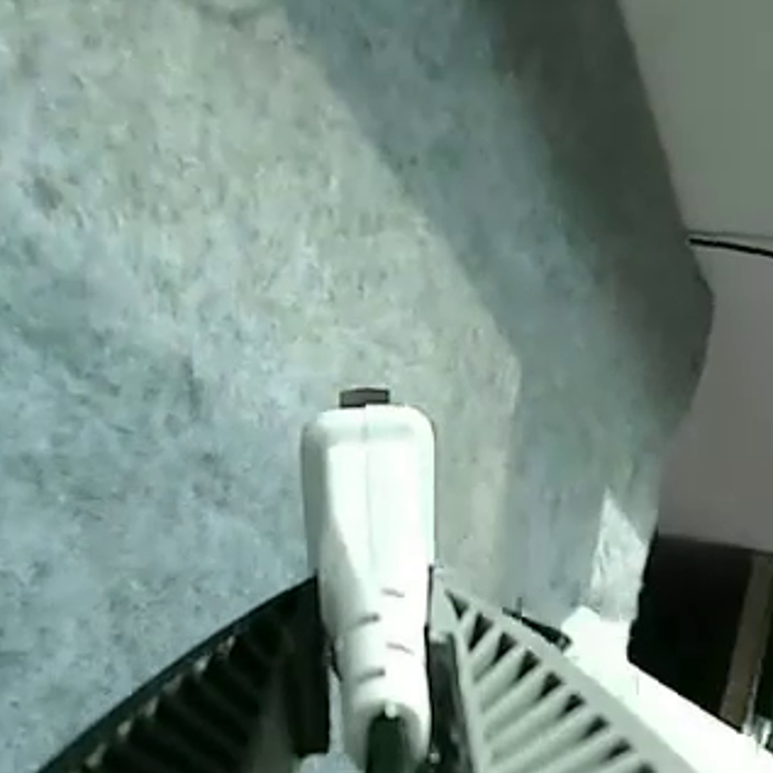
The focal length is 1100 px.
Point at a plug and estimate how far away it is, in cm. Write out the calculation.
Pixel: (366, 525)
Endpoints: (318, 582), (430, 582)
Span in the image = 430 − 318 = 112 px
Physical span ≈ 1.2 cm
Distance from the camera = focal length × physical span / span in the image = 1100 × 1.2 / 112 = 11.8 cm
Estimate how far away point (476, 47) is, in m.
0.411
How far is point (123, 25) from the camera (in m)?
0.248
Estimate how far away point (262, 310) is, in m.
0.306
